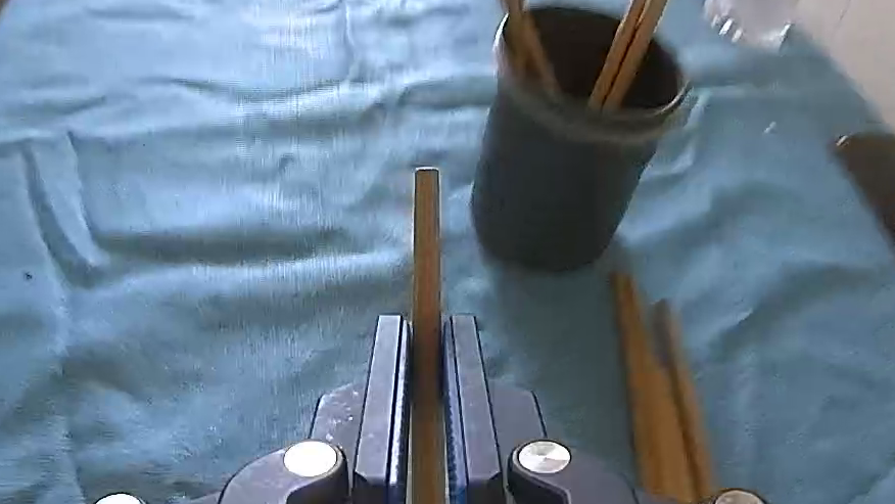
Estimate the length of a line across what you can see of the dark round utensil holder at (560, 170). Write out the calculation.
Actual span ≈ 12.1 cm
Edge pixels: (561, 270), (601, 13)
Apparent span = √((601 − 561)² + (270 − 13)²) = 260 px
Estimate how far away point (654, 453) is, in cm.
22.7
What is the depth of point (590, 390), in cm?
25.1
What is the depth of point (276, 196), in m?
0.311
